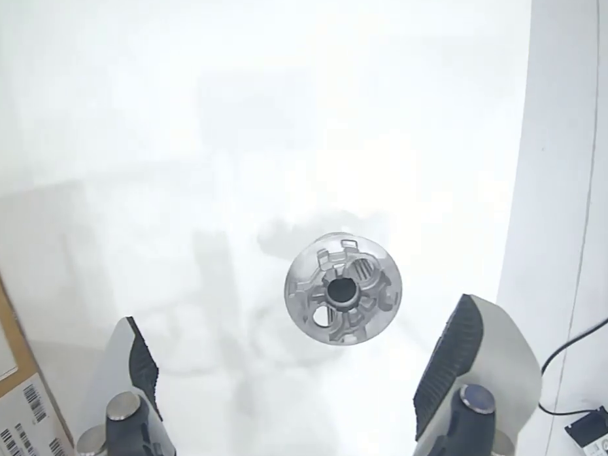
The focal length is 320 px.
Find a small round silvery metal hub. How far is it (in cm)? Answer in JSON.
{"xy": [342, 297], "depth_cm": 15.0}
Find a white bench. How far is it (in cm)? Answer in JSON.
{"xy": [225, 137], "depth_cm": 18.5}
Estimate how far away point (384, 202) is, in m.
0.193
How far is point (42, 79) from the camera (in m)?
0.178
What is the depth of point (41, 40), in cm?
17.1
